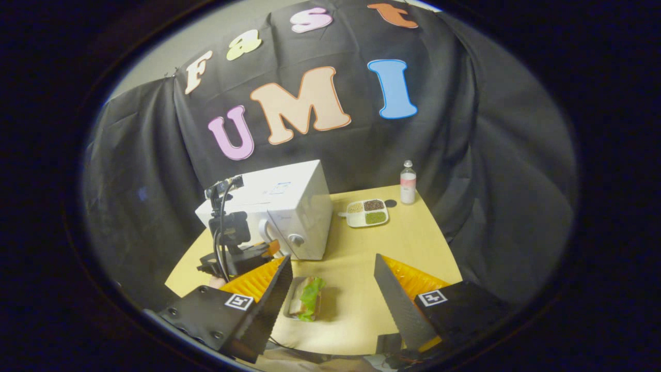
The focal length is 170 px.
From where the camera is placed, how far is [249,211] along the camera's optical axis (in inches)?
15.31

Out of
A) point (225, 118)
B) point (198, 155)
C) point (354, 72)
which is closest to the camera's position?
point (354, 72)

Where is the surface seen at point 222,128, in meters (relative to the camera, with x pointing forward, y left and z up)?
(0.649, 0.546, 0.363)

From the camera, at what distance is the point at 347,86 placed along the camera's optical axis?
1.600ft

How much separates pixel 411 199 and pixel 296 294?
53.0 centimetres

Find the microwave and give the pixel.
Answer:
[297, 206]

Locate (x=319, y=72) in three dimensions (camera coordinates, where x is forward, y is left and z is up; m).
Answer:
(0.459, 0.037, 0.498)

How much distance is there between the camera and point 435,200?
0.745m

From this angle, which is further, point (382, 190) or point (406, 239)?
point (382, 190)

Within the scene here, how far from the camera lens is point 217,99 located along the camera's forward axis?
1.804 feet

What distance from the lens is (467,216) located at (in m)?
0.687

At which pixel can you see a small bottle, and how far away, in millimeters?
[407,182], 541 millimeters

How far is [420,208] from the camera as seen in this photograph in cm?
55.5

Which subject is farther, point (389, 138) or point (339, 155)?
point (339, 155)

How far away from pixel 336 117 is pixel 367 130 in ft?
0.441

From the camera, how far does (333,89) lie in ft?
1.642

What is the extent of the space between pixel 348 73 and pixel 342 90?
0.278 feet

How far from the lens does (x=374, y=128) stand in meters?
0.589

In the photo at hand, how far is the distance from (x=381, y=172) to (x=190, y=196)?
1225 mm
